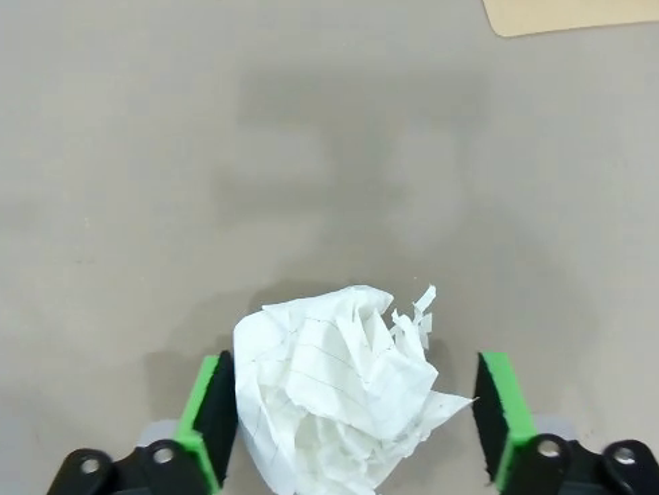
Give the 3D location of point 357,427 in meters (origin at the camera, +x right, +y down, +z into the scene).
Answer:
(0.006, 0.043, 0.111)

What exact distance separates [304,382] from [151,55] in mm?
116

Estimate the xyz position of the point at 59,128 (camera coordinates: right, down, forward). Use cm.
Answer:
(-9.6, -4.1, 15.2)

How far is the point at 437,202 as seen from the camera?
152 millimetres

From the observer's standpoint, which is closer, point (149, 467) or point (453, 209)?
point (149, 467)

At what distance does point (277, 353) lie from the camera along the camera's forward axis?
11.7 centimetres

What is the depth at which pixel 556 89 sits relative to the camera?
147mm

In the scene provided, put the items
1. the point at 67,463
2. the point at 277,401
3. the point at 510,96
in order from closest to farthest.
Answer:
the point at 67,463, the point at 277,401, the point at 510,96

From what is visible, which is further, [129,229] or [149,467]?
[129,229]

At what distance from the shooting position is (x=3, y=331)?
0.529 ft

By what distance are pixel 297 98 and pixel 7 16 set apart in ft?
0.41

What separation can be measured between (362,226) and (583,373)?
0.319 ft

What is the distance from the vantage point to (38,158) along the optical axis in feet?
0.50

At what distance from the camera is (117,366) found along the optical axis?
161mm

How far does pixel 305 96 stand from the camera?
0.489ft

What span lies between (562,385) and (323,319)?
10.1 cm

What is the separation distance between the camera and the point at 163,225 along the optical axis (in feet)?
0.51

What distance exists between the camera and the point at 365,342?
0.12 metres

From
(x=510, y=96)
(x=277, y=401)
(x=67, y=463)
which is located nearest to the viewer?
(x=67, y=463)

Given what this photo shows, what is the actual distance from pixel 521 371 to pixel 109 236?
14.9cm

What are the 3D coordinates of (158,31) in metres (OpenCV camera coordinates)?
(-0.059, -0.072, 0.147)

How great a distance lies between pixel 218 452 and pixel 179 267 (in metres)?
0.07

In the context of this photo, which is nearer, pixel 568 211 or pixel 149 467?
pixel 149 467
